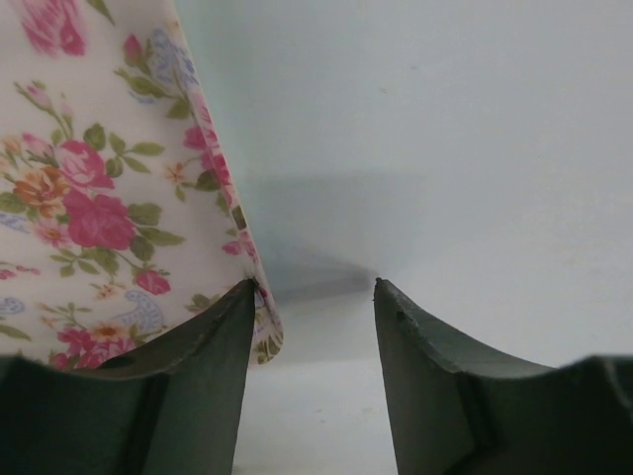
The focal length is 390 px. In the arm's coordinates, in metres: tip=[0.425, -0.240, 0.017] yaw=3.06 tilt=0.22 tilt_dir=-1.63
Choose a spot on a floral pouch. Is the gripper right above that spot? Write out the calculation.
Floral pouch: at (89, 177)
Going straight down, the gripper lands at: (315, 283)
Error right in the picture ≈ -0.068 m
Error up in the picture ≈ 0.050 m
Picture right, in the arm's axes = (cos(yaw), sin(yaw)) = (cos(3.06), sin(3.06)) = (-0.997, 0.082)
Picture up, in the arm's axes = (-sin(yaw), cos(yaw)) = (-0.082, -0.997)
Move = error right × picture right + error up × picture up = -0.068 × (-0.997, 0.082) + 0.050 × (-0.082, -0.997) = (0.064, -0.055) m
Target = tip + move = (0.425, -0.240) + (0.064, -0.055) = (0.489, -0.295) m
Length of the move = √(0.064² + (-0.055)²) = 0.084 m
Lined up (within 0.02 m)? 0.084 ≥ 0.02, so no
